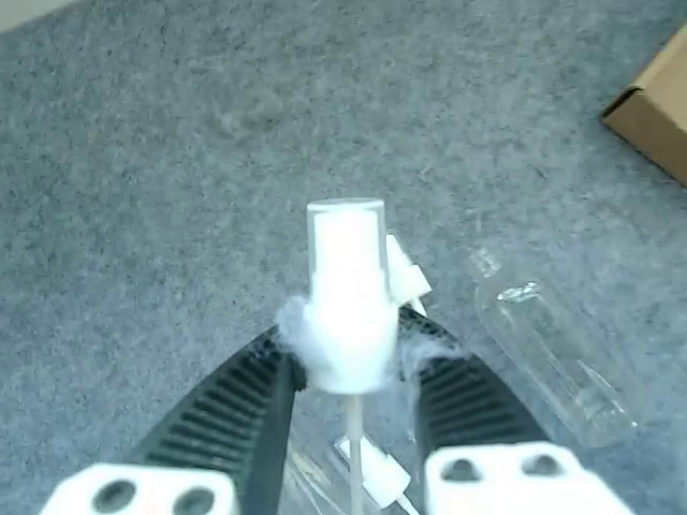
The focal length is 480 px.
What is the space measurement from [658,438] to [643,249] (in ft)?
0.322

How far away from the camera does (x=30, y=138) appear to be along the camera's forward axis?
31.6 cm

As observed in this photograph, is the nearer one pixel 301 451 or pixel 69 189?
pixel 301 451

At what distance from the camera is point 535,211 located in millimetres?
267

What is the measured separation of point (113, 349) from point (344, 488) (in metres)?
0.161

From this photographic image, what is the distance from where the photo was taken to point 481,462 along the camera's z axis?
2.94 inches

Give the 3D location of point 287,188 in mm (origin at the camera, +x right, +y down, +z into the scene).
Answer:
(-34, -40, 289)

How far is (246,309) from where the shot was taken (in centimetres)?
28.7

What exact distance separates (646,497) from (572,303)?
0.106 m

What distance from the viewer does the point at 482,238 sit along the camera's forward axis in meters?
0.270

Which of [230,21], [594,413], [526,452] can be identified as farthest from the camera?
[230,21]

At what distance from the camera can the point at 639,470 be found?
25.1 cm

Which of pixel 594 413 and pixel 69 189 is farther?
pixel 69 189

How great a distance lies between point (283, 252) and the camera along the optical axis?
28.6cm

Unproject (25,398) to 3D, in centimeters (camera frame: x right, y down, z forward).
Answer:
(-19.9, 8.9, 30.3)

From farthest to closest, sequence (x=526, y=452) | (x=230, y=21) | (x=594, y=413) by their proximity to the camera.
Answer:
1. (x=230, y=21)
2. (x=594, y=413)
3. (x=526, y=452)

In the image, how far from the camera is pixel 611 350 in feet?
0.843

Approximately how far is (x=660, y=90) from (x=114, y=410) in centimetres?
34.0

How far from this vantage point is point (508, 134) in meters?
0.272

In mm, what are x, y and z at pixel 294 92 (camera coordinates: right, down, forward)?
(-29, -98, 292)

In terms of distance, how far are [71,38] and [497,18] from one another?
10.53 inches

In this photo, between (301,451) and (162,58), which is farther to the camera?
(162,58)

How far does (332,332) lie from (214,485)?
0.144 ft
